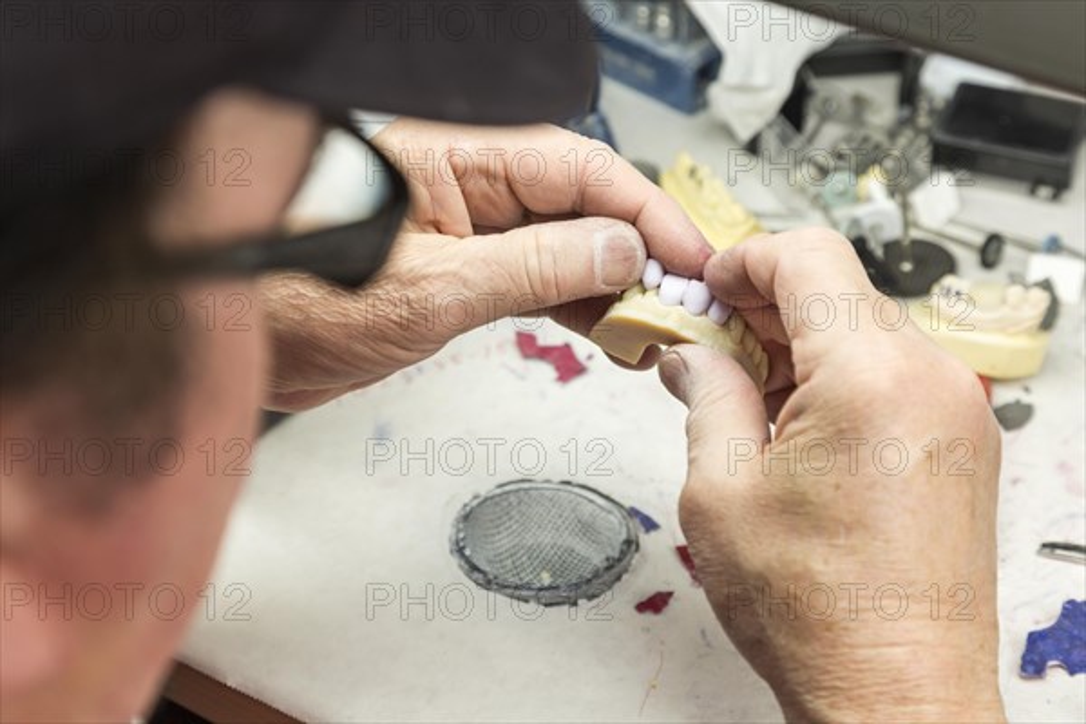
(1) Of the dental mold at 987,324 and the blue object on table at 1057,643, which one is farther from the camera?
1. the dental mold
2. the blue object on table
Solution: 1
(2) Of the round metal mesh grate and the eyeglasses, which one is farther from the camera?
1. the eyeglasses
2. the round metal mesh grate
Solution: 2
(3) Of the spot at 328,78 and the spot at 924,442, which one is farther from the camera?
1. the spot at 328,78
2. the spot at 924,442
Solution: 2
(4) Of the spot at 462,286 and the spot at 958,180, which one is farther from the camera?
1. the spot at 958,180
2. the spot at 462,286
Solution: 1
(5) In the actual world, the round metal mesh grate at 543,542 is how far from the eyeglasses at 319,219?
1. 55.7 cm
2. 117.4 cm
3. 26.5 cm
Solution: 3
